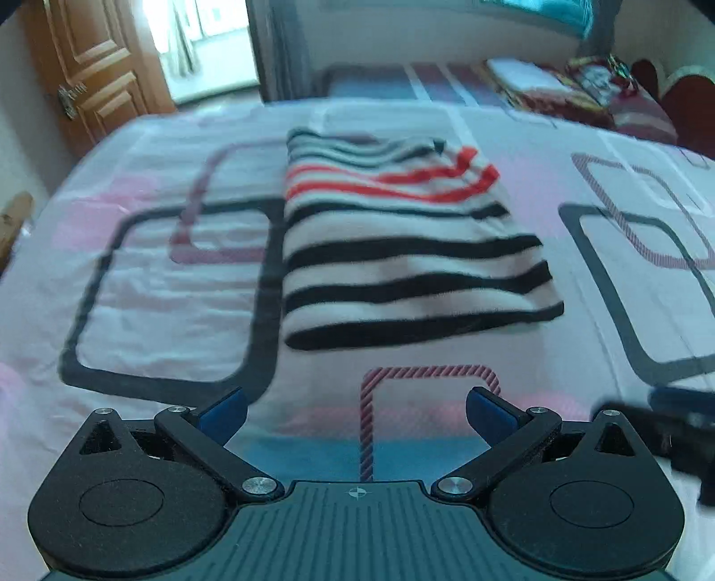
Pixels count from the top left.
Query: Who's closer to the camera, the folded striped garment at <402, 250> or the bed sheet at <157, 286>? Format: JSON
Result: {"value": "folded striped garment"}
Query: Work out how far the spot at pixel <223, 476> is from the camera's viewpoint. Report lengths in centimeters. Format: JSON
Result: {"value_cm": 6.3}
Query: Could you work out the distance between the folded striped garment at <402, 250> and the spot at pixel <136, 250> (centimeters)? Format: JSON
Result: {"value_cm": 30.4}
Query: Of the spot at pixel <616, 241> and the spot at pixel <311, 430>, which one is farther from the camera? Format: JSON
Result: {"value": "spot at pixel <616, 241>"}
